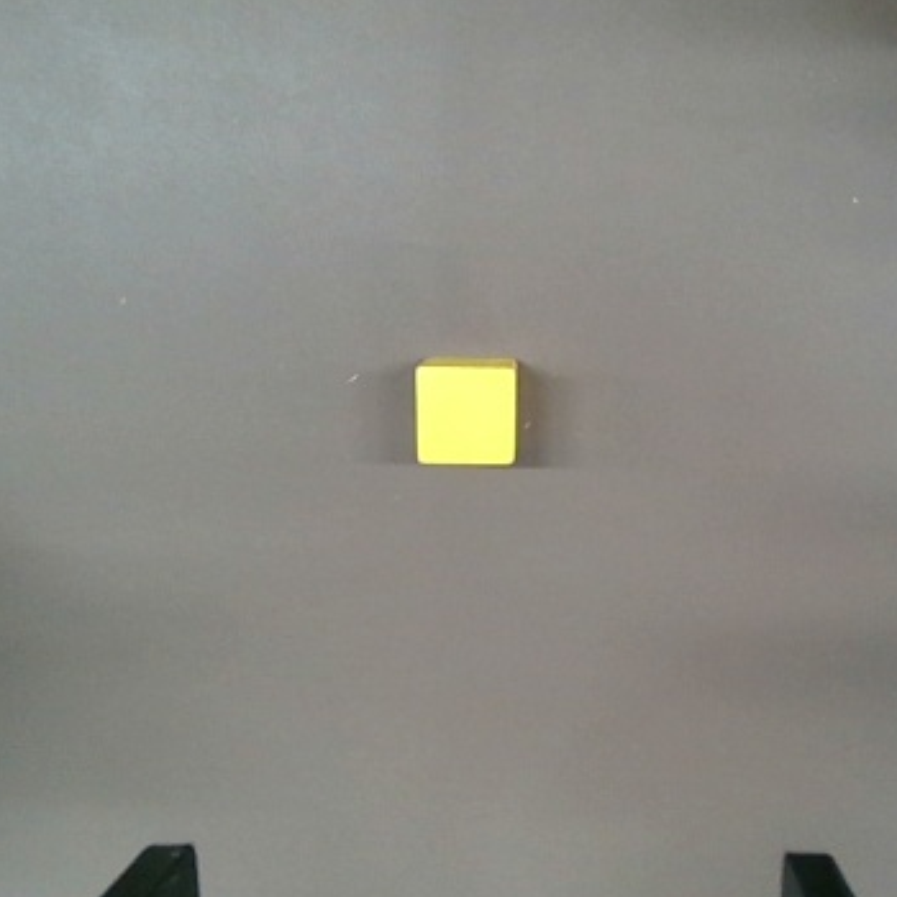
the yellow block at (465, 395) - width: 5.0 cm
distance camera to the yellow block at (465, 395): 49.7 cm
